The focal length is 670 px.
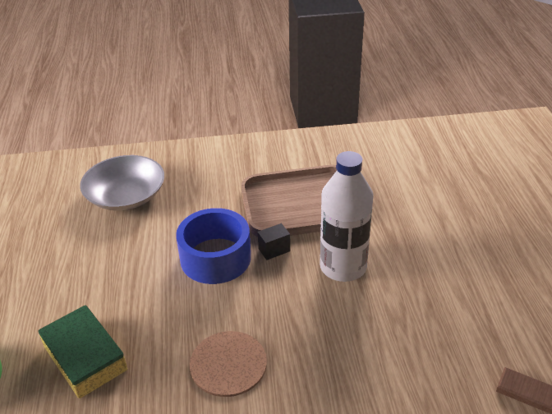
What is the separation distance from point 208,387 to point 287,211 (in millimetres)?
308

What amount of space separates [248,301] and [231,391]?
0.13 metres

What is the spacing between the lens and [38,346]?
79.0 centimetres

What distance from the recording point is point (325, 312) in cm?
81.8

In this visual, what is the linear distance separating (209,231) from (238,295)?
4.48 inches

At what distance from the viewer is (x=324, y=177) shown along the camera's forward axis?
1.02m

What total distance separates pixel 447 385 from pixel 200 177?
0.49 metres

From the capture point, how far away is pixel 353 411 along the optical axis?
71.2 centimetres

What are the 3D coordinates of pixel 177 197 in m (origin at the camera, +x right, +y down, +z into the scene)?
(-0.146, -0.014, 0.994)

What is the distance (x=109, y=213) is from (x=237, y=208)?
0.19 m

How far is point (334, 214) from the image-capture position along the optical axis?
0.79m

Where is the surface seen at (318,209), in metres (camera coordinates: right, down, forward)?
(0.061, 0.003, 0.961)

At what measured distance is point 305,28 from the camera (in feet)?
8.08

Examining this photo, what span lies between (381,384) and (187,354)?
224 mm

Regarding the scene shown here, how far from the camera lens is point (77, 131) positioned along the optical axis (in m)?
2.77

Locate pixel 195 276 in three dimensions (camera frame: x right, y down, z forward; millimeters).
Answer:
(-104, 89, 858)

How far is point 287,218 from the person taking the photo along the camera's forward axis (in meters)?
0.95

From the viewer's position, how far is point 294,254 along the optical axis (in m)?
0.90
